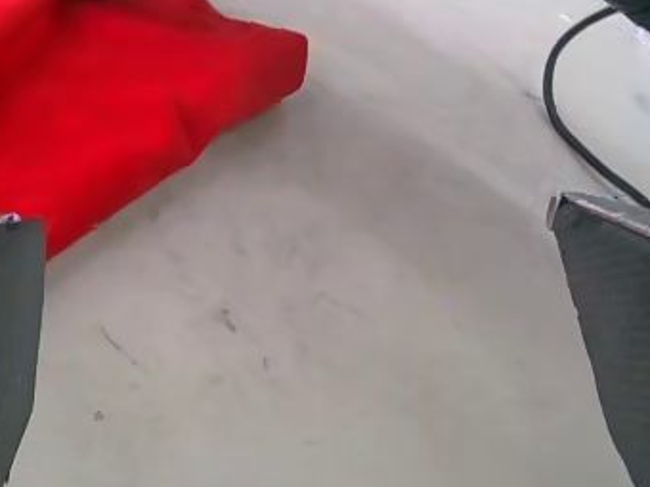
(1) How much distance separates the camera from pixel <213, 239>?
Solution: The camera depth at pixel <213, 239> is 24.1 centimeters.
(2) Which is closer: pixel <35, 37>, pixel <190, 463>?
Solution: The nearer to the camera, of pixel <35, 37> and pixel <190, 463>, is pixel <190, 463>.
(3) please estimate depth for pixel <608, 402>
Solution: The distance between the camera and pixel <608, 402> comes out to 9.5 centimeters.
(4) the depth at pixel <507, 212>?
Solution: The distance between the lens and pixel <507, 212> is 33.2 centimeters.
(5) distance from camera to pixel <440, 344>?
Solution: The estimated depth of pixel <440, 344> from the camera is 25.7 centimeters.
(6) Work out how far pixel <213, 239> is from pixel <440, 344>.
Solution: Measured point to point, pixel <213, 239> and pixel <440, 344> are 8.2 centimeters apart.
